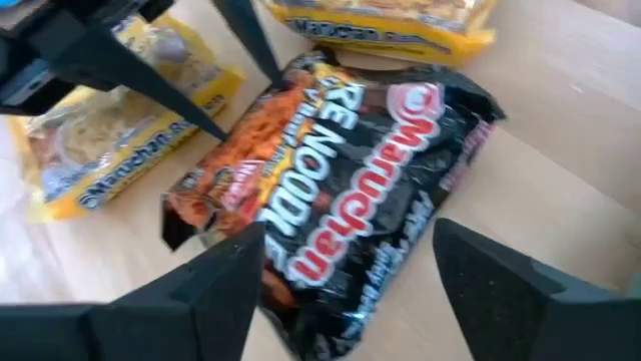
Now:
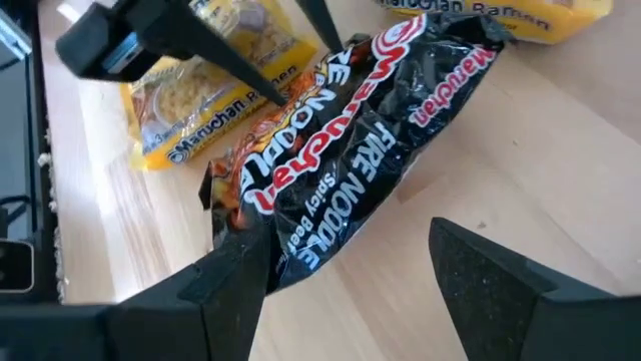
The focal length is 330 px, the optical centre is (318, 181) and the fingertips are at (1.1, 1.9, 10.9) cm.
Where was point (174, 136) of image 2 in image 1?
[86, 179]
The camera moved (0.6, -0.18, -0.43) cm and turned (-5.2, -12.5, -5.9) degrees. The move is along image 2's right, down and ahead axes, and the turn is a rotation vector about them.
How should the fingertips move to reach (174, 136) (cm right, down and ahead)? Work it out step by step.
Match in image 1: (86, 179)
Lens distortion: small
With the camera's turn undone = (86, 179) rotated by (5.2, 12.5, 5.9) degrees = (182, 133)
Shift in x = 182 − 174 = 8 px, too small to triangulate
Depth by eye ≈ 22.0 cm
Right of the camera = (x − centre x) × depth / focal length = (174 − 318) × 22.0 / 330 = -9.6 cm
Down from the camera = (y − centre y) × depth / focal length = (136 − 181) × 22.0 / 330 = -3.0 cm
Offset = (right, down, depth) − fingertips = (-9.6, -3.0, 22.0) − (1.1, 1.9, 10.9) = (-10.7, -4.9, 11.1) cm
Would the fingertips close on that exact spot? no
